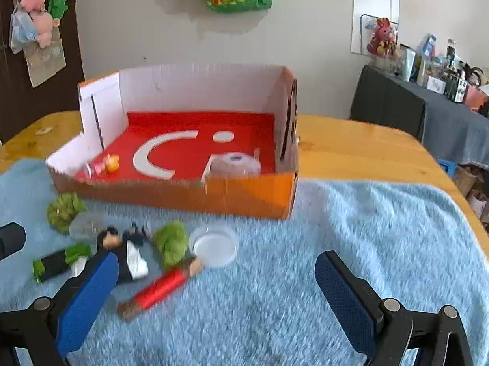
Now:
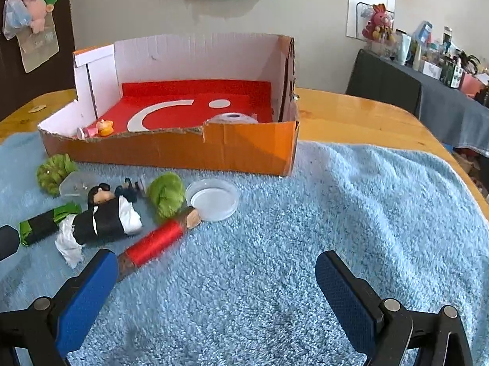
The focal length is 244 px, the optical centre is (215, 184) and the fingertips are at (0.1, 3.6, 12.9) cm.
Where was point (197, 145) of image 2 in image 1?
[200, 194]
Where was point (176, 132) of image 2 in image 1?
[179, 184]
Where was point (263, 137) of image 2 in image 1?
[263, 187]
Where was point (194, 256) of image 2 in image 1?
[196, 301]
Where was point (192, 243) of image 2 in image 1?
[194, 289]
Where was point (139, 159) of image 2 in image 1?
[144, 201]
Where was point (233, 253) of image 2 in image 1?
[231, 299]
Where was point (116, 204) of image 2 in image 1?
[124, 250]
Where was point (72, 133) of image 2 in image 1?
[79, 166]
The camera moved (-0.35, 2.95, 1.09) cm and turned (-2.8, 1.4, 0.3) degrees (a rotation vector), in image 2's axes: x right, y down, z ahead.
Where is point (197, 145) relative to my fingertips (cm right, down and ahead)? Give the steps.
In image 1: (200, 194)
Lens distortion: small
Corrected for the turn = (200, 194) rotated by (2.8, -1.4, -0.3) degrees = (194, 182)
Parallax in y = 182 - 145 = 37 px
Pixels from centre = 182 - 184 = -2 px
Depth = (focal length * move down - pixels from centre * move ahead) / parallax = (244 * 2.95 - (-2) * 1.09) / 37 = (719.8 - (-2.18)) / 37 = 721.98 / 37 = 19.5 cm
Right of the camera = (x - centre x) * depth / focal length = (197 - 215) * 19.5 / 244 = -1.4 cm
Down from the camera = (y - centre y) * depth / focal length = (145 - 184) * 19.5 / 244 = -3.1 cm
Offset = (right, down, depth) - fingertips = (-1.4, -3.1, 19.5) - (0.1, 3.6, 12.9) = (-1.5, -6.7, 6.6) cm
Would the fingertips close on that exact spot? no
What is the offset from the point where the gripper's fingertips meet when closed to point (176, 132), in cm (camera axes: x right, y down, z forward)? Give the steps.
In image 1: (179, 184)
Lens distortion: small
Corrected for the turn = (179, 184) rotated by (2.8, -1.4, -0.3) degrees = (173, 172)
Parallax in y = 172 - 132 = 40 px
Pixels from centre = 172 - 184 = -12 px
Depth = (focal length * move down - pixels from centre * move ahead) / parallax = (244 * 2.95 - (-12) * 1.09) / 40 = (719.8 - (-13.08)) / 40 = 732.88 / 40 = 18.3 cm
Right of the camera = (x - centre x) * depth / focal length = (176 - 215) * 18.3 / 244 = -2.9 cm
Down from the camera = (y - centre y) * depth / focal length = (132 - 184) * 18.3 / 244 = -3.9 cm
Offset = (right, down, depth) - fingertips = (-2.9, -3.9, 18.3) - (0.1, 3.6, 12.9) = (-3.0, -7.5, 5.4) cm
Would the fingertips close on that exact spot? no
